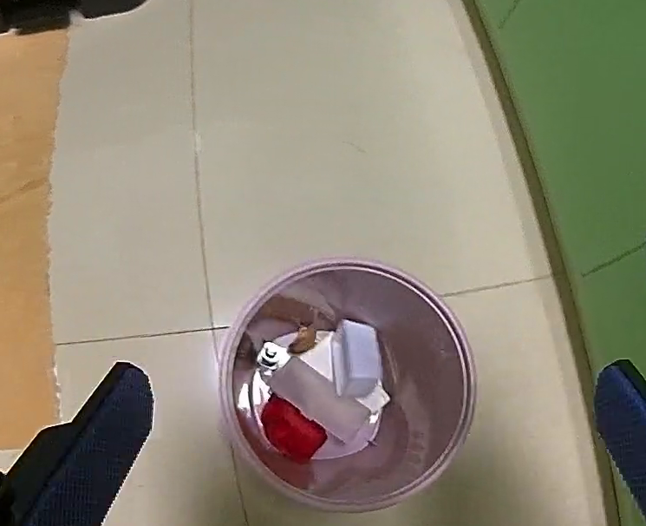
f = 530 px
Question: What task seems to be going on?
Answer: Probably putting items into a bin or taking them out

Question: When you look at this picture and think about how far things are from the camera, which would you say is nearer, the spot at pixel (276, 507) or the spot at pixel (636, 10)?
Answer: Between the spot at pixel (276, 507) and the spot at pixel (636, 10), the one that comes first in depth is the spot at pixel (636, 10).

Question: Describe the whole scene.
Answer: A round, pinkish container sits on a light tiled floor, holding a red item, a grey roll-like item, a pale block-like item and some other small things. A green surface runs along the right side, and a tan, wood-coloured area with a rough edge is on the left. Two dark blue gripper fingers reach in from the left and right edges, and nothing is held between them.

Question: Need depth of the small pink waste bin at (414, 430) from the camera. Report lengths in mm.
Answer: The estimated depth of the small pink waste bin at (414, 430) from the camera is 515 millimeters.

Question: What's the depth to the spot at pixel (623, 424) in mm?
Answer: Judging by eye, the spot at pixel (623, 424) is 93 millimeters from the camera.

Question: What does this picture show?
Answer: A pinkish round bin with a few items inside stands on a pale tiled floor, seen from above between two dark gripper fingers.

